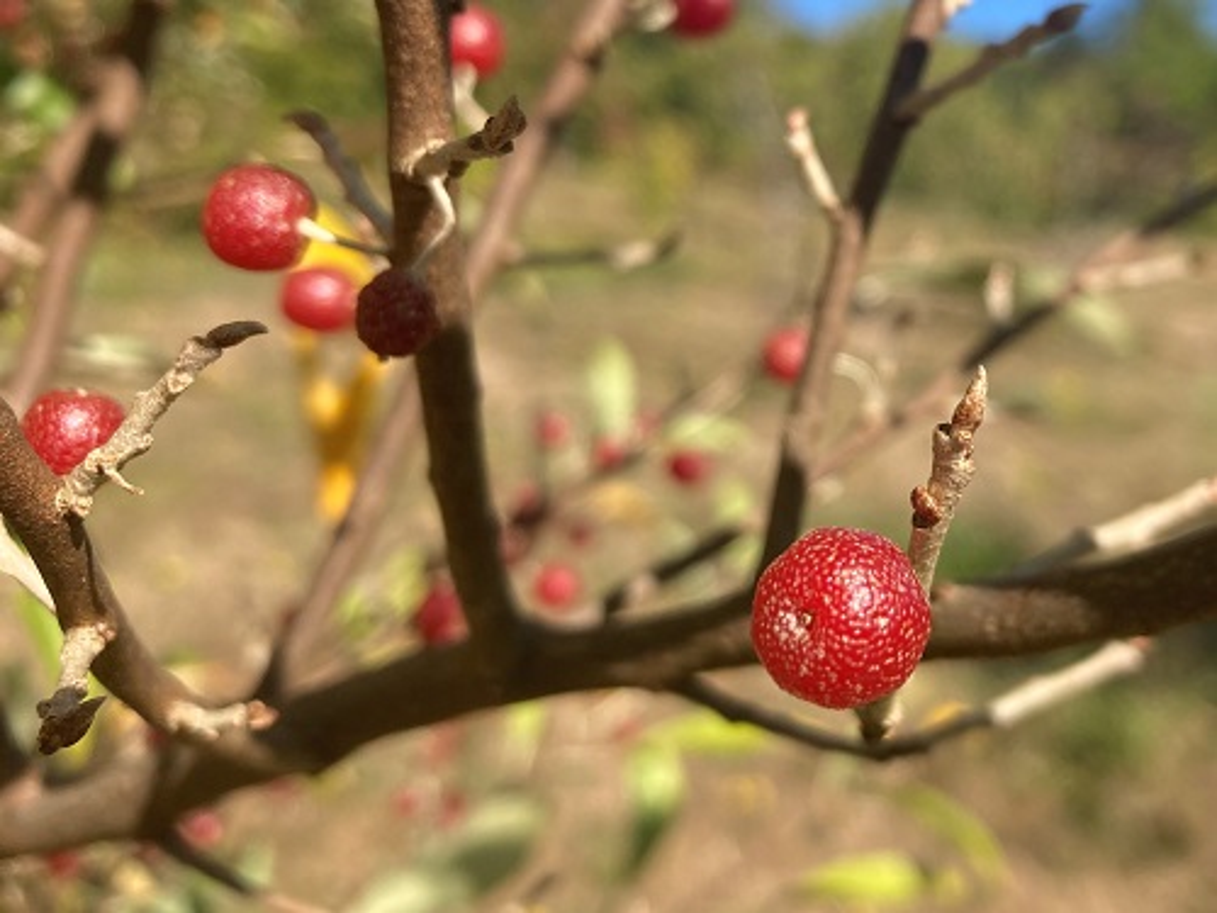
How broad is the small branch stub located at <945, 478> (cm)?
0.2 cm

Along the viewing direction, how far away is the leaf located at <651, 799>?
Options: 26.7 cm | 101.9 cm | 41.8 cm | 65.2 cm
26.7 cm

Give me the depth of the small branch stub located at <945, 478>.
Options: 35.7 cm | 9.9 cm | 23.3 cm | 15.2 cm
9.9 cm

